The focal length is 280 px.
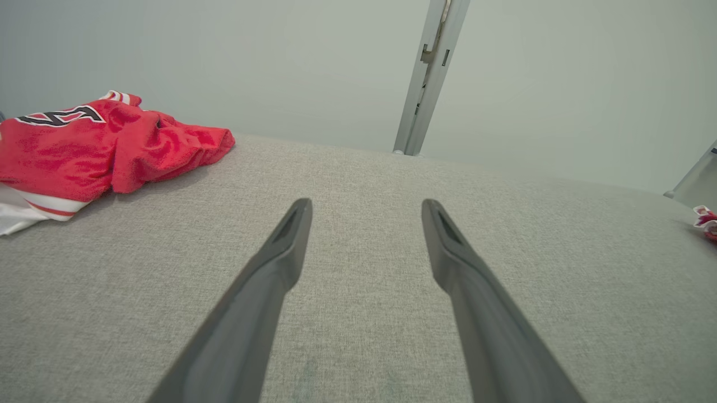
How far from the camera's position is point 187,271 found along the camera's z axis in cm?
19.2

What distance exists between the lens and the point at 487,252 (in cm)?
25.6

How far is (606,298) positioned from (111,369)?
0.37m

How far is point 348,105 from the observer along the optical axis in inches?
25.93

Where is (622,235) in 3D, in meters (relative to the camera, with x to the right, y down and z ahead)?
(0.325, 0.053, 0.322)

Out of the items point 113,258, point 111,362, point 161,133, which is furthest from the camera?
point 161,133

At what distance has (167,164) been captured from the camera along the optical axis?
9.65 inches

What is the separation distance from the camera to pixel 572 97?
67.8 cm

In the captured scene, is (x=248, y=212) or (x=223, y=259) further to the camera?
(x=248, y=212)

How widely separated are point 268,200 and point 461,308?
0.23 metres

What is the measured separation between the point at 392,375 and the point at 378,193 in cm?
18.4

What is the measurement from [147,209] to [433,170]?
1.090ft

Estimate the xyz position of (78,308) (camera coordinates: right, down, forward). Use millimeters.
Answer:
(-175, 72, 160)

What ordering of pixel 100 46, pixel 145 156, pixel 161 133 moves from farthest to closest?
pixel 100 46, pixel 161 133, pixel 145 156

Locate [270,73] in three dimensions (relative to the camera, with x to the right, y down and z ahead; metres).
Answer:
(-0.196, -0.269, 0.607)

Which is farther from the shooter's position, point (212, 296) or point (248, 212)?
point (248, 212)

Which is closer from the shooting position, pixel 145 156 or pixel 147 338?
pixel 147 338

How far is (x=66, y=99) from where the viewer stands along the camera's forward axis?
60.2 centimetres

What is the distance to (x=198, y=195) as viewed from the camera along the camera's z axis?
25.9 centimetres

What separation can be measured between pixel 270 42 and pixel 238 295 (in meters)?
0.64

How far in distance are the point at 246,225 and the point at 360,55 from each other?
0.50 meters

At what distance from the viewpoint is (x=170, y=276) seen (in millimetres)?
187

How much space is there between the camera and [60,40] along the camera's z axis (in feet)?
1.75
